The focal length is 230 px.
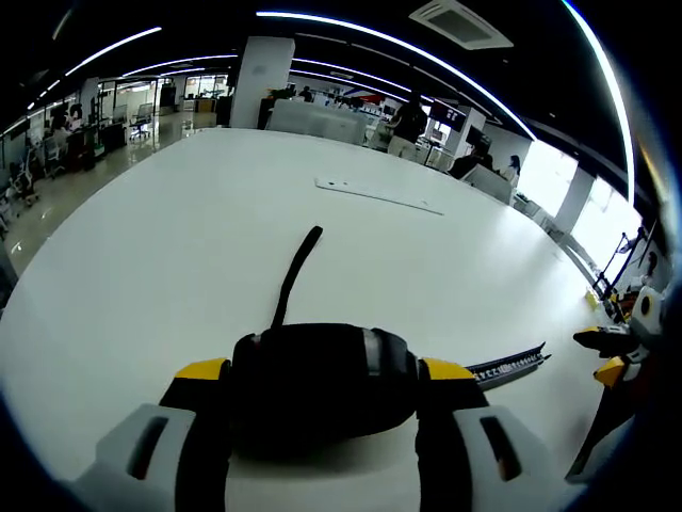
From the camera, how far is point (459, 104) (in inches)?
190.87

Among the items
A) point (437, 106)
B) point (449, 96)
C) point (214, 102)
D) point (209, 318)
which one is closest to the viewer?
point (209, 318)

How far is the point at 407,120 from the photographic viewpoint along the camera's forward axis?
7.784 feet

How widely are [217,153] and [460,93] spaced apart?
6715 mm

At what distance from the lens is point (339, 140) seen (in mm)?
925

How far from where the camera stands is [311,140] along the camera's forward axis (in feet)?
2.586

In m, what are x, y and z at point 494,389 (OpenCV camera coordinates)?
(0.160, 0.128, 0.152)

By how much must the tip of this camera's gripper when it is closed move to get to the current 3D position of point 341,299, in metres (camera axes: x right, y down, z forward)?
(0.004, -0.023, 0.091)

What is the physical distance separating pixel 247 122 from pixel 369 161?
186.60 inches

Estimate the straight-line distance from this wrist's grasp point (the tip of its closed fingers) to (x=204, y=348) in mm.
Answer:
100

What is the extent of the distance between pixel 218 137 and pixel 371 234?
2.173ft

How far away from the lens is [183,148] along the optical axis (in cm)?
46.8

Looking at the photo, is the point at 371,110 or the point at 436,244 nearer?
the point at 436,244

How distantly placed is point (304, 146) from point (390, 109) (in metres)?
6.164

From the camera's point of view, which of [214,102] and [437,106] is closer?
[437,106]

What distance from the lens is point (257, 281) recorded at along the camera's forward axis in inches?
7.79

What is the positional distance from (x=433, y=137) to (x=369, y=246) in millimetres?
3768

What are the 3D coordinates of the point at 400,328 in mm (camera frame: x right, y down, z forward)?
(61, 62, 194)

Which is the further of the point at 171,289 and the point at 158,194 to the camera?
the point at 158,194

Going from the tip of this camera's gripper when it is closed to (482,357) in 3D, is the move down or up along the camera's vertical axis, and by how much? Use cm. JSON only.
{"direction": "down", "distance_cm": 4.4}

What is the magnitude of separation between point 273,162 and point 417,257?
37.8 cm

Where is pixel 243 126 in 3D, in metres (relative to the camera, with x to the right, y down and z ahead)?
(-1.998, -2.967, 4.052)

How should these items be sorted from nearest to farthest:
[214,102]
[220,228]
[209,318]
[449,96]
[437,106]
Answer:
[209,318]
[220,228]
[437,106]
[214,102]
[449,96]

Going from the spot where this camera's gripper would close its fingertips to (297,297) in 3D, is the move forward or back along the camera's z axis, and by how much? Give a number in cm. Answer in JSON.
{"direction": "forward", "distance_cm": 8.1}

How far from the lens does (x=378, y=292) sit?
0.225m

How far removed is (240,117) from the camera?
390.2cm

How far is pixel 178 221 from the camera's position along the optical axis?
23.4cm
